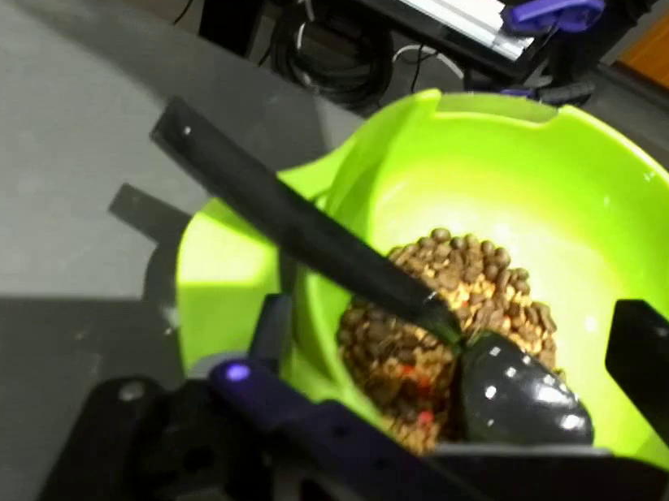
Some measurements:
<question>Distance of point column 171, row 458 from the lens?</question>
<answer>11 cm</answer>
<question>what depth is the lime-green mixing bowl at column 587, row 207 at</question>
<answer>26 cm</answer>
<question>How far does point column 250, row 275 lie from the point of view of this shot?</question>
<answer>18 cm</answer>
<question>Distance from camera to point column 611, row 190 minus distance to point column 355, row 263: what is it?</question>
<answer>7 cm</answer>
